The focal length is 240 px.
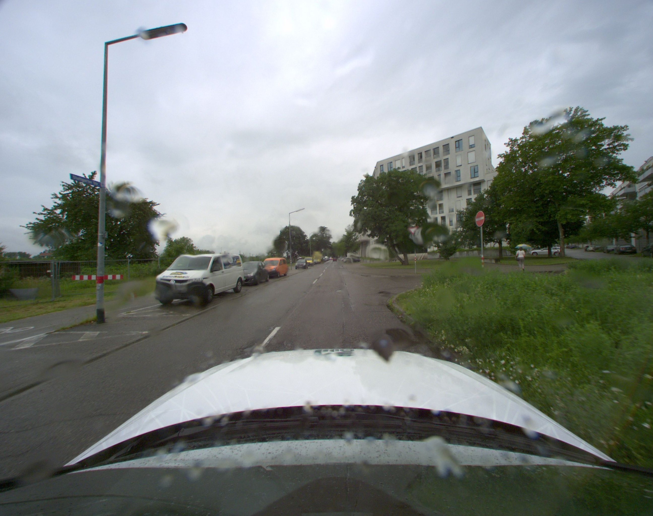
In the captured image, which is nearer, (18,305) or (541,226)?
(18,305)

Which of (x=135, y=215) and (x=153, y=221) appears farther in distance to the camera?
(x=153, y=221)

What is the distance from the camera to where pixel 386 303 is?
26.2 feet

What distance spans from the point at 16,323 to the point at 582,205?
39084 millimetres

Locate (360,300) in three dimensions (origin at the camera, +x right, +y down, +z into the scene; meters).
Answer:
(1.03, 1.54, 8.62)

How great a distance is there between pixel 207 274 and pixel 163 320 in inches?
115

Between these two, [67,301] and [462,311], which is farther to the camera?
[67,301]

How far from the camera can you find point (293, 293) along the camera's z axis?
10.8 meters

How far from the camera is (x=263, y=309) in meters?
7.86

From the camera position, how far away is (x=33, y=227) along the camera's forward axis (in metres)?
28.1

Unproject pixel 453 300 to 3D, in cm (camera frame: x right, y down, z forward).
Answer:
(199, 70, 398)

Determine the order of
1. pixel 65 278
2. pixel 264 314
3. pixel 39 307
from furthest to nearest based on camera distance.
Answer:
pixel 65 278 > pixel 39 307 > pixel 264 314

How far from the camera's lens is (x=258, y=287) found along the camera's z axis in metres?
14.7

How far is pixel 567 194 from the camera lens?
29661mm

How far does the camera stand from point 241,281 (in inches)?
509

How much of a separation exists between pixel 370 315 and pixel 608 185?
32.8 metres

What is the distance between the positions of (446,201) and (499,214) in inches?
973

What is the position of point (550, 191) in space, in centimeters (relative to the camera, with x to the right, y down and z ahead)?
(2271, -662, 2532)

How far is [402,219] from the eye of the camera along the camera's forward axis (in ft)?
91.9

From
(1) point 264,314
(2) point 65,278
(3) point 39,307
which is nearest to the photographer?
(1) point 264,314

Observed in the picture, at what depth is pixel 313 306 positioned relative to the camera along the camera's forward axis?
25.9ft

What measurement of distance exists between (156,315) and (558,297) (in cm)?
983

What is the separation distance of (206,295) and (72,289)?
45.8ft
